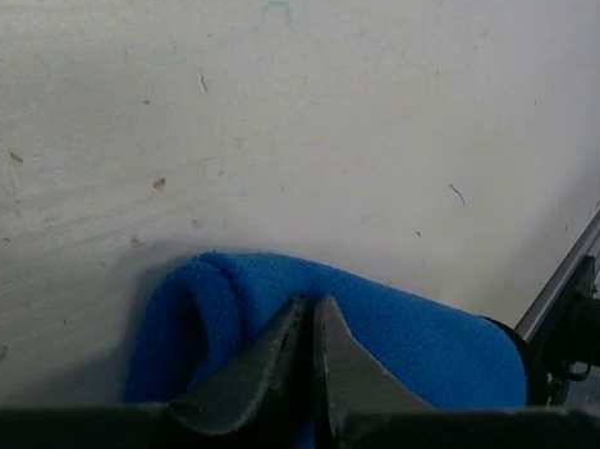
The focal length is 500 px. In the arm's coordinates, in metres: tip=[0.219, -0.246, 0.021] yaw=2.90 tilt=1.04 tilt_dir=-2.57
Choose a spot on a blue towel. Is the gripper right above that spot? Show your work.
Blue towel: pixel (453, 357)
Where the gripper would land: (267, 291)
Error right in the image ~ 0.042 m
Error up in the image ~ -0.024 m
Image right, in the arm's axes = (cos(yaw), sin(yaw)) = (cos(2.90), sin(2.90)) = (-0.971, 0.239)
Image up, in the arm's axes = (-sin(yaw), cos(yaw)) = (-0.239, -0.971)
Move = error right * image right + error up * image up = 0.042 * (-0.971, 0.239) + (-0.024) * (-0.239, -0.971) = (-0.035, 0.033) m
New position = tip + move = (0.219, -0.246) + (-0.035, 0.033) = (0.184, -0.213) m
Length of the move = sqrt((-0.035)**2 + 0.033**2) = 0.048 m
Lined up (within 0.02 m)? 0.048 >= 0.02, so no
